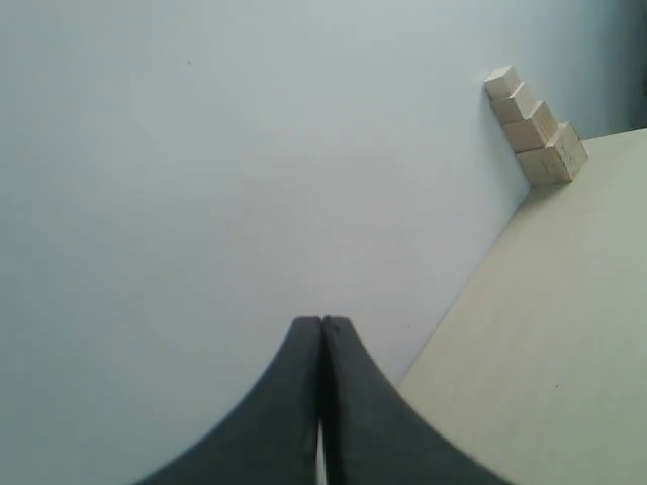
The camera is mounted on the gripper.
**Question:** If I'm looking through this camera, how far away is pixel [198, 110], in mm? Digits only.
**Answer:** 559

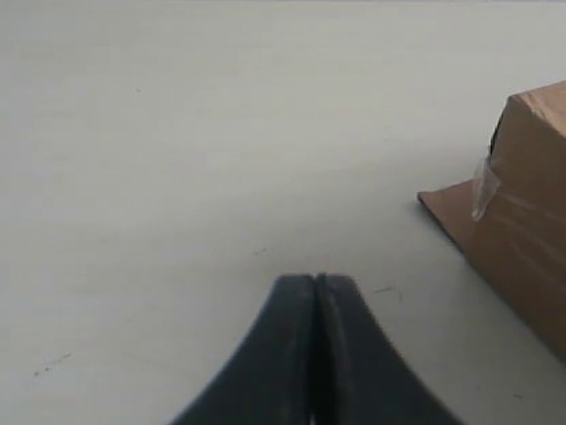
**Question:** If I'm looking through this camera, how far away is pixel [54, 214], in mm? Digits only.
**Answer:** 394

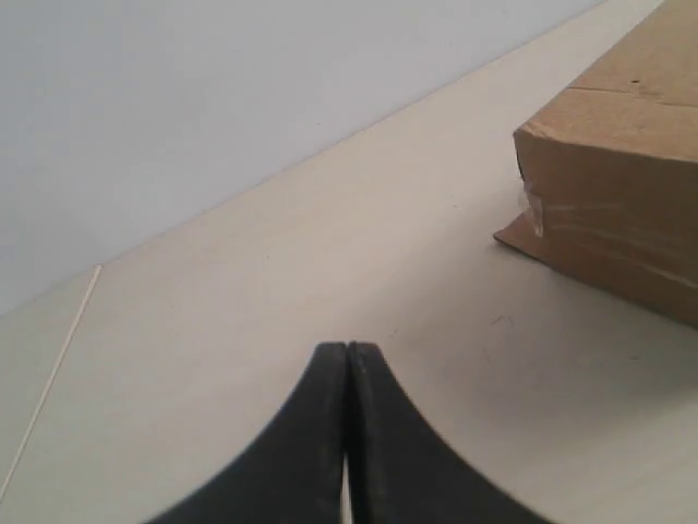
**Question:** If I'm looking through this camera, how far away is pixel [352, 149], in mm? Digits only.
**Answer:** 626

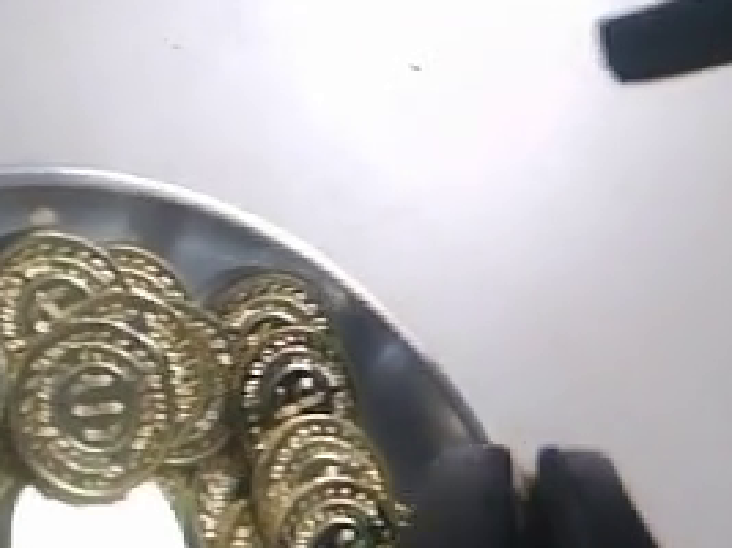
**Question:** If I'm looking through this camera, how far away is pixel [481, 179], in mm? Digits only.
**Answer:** 385

